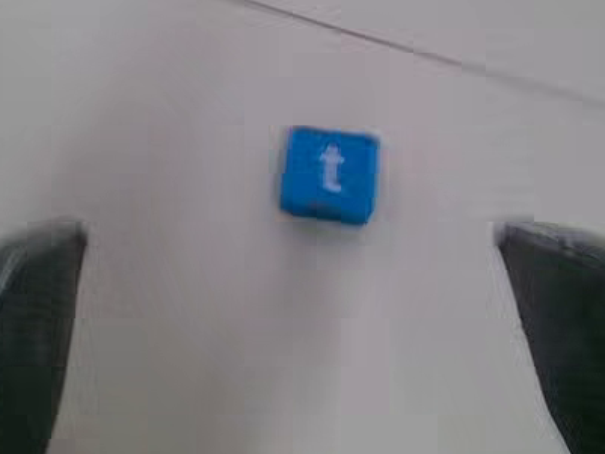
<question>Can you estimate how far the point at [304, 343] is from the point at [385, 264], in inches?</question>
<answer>1.3 in or so.</answer>
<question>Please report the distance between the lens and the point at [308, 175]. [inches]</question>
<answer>Roughly 7.1 in.</answer>
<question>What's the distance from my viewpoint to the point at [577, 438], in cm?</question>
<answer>8.4 cm or so.</answer>
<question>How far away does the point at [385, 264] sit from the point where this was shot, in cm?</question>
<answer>The point at [385, 264] sits about 17.7 cm away.</answer>
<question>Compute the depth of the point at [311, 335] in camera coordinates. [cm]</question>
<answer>16.5 cm or so.</answer>
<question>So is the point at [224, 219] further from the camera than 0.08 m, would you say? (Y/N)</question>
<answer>Y</answer>
